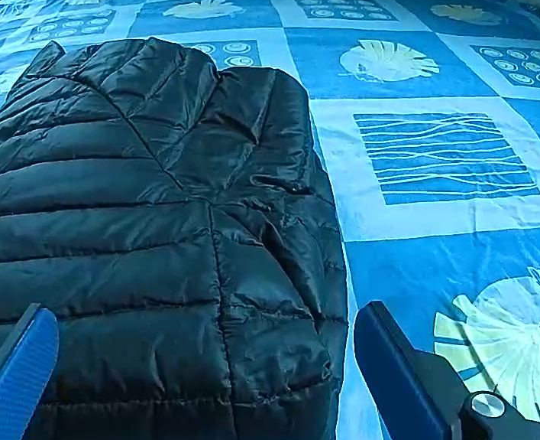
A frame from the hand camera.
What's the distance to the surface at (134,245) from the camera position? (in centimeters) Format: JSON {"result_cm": 19.6}
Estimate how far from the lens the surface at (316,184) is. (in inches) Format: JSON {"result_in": 11.3}
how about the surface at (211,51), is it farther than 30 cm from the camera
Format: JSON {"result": true}
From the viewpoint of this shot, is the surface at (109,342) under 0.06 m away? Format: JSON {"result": false}
